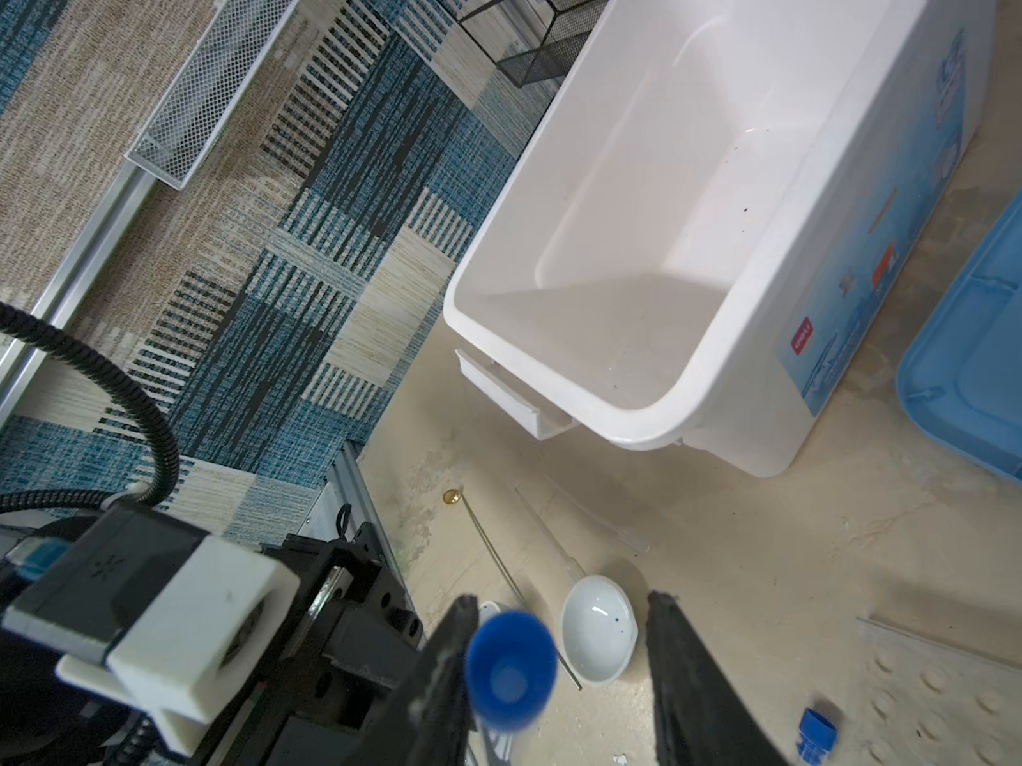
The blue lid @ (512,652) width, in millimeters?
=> about 15 mm
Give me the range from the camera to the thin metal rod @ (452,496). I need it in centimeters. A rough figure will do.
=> about 51 cm
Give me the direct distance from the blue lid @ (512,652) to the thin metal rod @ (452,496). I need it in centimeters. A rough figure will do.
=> about 46 cm
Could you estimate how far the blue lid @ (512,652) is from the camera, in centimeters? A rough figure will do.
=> about 7 cm
